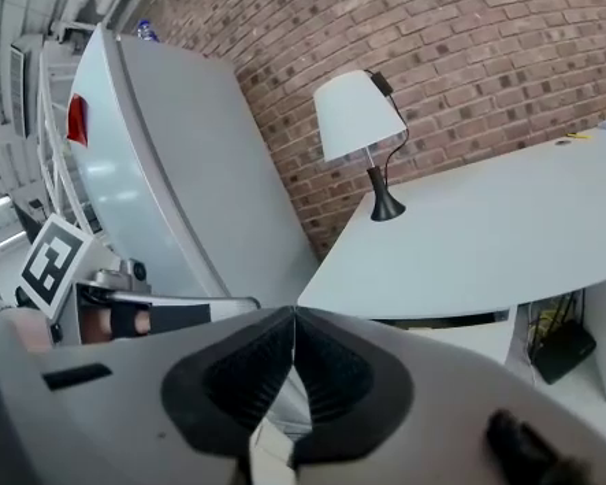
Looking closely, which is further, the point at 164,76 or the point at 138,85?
the point at 164,76

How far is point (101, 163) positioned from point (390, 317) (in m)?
0.76

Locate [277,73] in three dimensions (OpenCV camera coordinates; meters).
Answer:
(-0.105, -0.700, 0.685)

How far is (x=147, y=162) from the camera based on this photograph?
0.36 metres

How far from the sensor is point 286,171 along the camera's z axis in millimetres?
906

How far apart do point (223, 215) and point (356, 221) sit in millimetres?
385

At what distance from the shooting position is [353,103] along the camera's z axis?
0.38 m

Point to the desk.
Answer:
(536, 219)

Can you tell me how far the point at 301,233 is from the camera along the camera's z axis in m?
0.94

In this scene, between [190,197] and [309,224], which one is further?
[309,224]

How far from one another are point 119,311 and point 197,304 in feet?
0.20

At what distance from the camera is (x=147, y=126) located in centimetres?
35.9

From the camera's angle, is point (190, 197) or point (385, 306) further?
point (190, 197)

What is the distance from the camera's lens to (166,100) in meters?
0.40

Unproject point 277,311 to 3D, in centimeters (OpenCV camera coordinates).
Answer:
(-1.4, 3.8, 11.4)

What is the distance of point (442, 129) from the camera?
1.965 ft

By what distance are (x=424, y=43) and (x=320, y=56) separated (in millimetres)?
393

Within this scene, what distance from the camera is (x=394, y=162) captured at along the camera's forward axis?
724 millimetres
